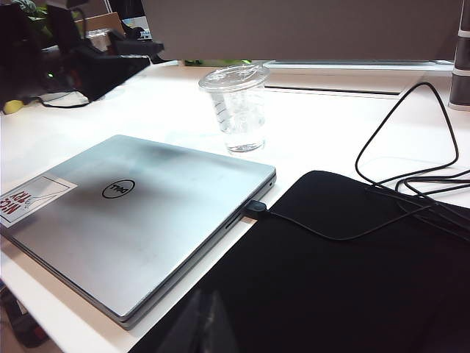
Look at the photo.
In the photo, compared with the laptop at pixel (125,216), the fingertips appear lower.
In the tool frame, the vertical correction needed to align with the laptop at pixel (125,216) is 5.6 inches down.
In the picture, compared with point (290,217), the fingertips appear lower.
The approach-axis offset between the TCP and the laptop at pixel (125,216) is 8.6 inches.
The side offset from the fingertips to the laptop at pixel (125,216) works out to 4.6 inches left.
